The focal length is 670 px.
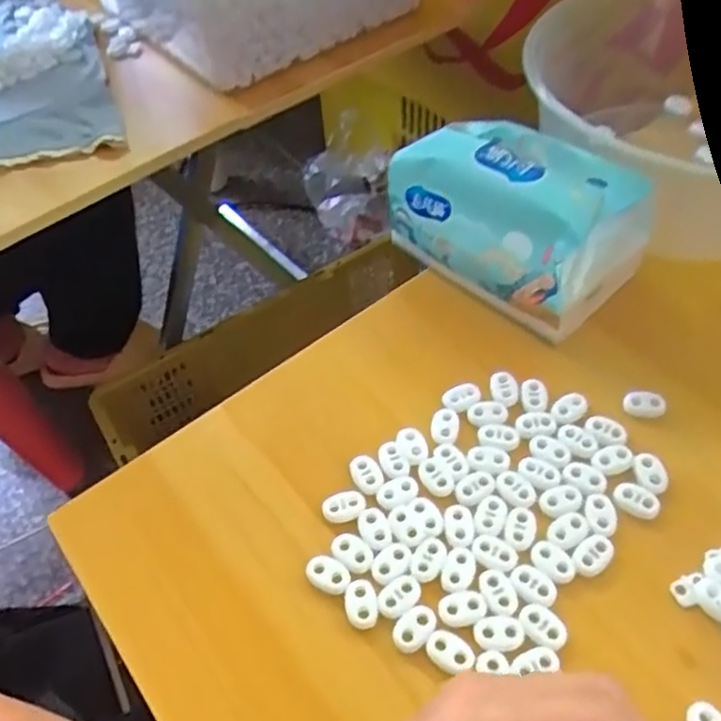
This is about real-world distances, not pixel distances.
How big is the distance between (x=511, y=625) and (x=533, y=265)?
0.648ft

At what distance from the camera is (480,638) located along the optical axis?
1.014 feet

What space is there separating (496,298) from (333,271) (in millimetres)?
470

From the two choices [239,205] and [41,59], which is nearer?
[41,59]

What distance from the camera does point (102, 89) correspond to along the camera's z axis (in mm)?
630

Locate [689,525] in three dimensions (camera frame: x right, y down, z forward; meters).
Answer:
(0.164, 0.082, 0.337)

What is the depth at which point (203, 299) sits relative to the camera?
3.897 ft

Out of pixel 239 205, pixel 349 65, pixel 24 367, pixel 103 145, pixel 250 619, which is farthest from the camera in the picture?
pixel 239 205

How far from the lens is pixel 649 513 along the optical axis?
0.340 meters

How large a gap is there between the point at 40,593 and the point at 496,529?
759 millimetres

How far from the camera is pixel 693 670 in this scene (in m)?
0.304

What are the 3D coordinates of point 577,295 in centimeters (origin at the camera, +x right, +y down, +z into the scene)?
(12.5, -3.7, 38.7)

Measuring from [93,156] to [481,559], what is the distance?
1.492 ft

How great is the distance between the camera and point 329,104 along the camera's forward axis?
1124 millimetres

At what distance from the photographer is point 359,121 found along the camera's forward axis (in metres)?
1.105

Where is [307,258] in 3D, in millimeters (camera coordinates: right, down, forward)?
(-97, -186, 1231)

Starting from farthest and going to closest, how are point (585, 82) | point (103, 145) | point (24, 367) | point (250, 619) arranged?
point (24, 367) > point (585, 82) > point (103, 145) > point (250, 619)

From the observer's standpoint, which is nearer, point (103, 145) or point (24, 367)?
point (103, 145)

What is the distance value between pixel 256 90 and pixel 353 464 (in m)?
0.403

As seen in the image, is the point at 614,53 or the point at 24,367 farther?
the point at 24,367

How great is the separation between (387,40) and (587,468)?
480 mm

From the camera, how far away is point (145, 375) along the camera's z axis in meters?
0.805

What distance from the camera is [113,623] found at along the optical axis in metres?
0.332
